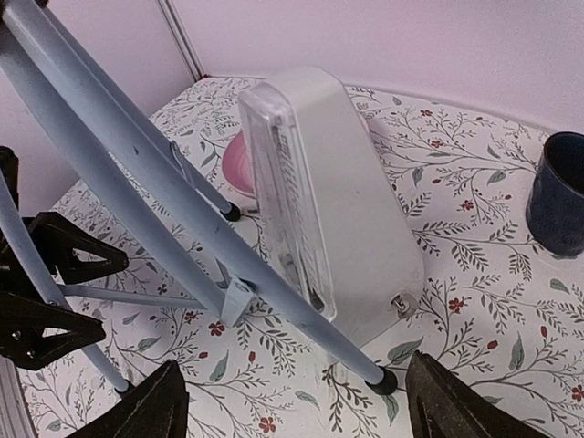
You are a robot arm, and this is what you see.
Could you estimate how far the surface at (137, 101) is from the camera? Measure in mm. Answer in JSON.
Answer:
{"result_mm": 719}
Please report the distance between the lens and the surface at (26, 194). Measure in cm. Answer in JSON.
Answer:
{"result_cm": 55.4}
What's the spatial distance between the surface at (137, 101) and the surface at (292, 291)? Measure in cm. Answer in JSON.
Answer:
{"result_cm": 79.3}
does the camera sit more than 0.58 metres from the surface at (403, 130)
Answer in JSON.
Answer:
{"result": false}
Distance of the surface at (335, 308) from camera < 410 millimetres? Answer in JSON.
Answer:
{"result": true}
